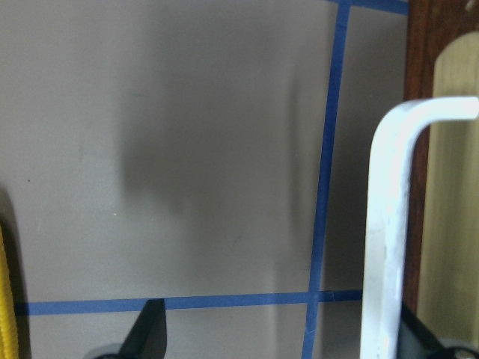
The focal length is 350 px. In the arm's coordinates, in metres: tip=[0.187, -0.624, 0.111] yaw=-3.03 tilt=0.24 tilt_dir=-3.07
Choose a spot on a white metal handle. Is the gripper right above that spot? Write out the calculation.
White metal handle: at (389, 224)
Going straight down, the gripper lands at: (223, 237)
Error right in the image: about 0.040 m
Error up in the image: about 0.043 m
Image right, in the arm's axes = (cos(yaw), sin(yaw)) = (cos(-3.03), sin(-3.03)) = (-0.994, -0.111)
Image up, in the arm's axes = (-sin(yaw), cos(yaw)) = (0.111, -0.994)
Move = error right * image right + error up * image up = 0.040 * (-0.994, -0.111) + 0.043 * (0.111, -0.994) = (-0.035, -0.047) m
Target = tip + move = (0.187, -0.624) + (-0.035, -0.047) = (0.152, -0.671) m
Length of the move = sqrt((-0.035)^2 + (-0.047)^2) = 0.059 m
Lined up (within 0.02 m)? 0.059 >= 0.02, so no
